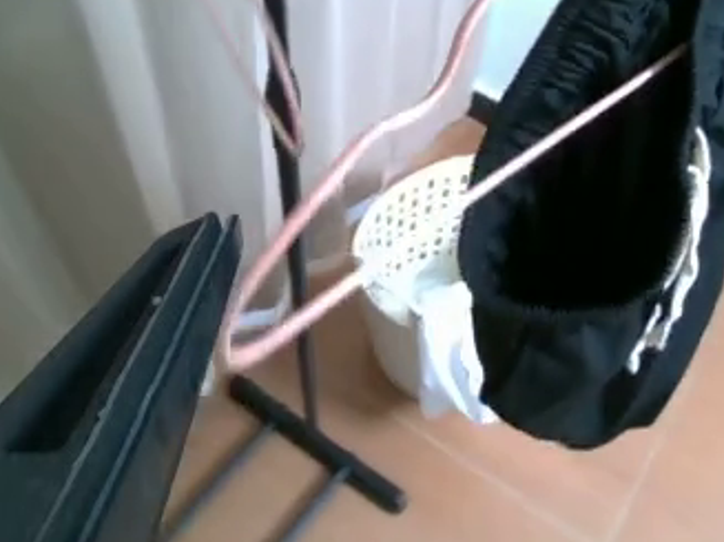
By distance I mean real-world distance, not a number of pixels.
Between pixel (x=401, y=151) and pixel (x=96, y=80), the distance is 0.95 meters.
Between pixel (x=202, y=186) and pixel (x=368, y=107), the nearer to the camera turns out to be pixel (x=202, y=186).
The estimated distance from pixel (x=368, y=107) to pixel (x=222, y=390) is 0.62 meters.
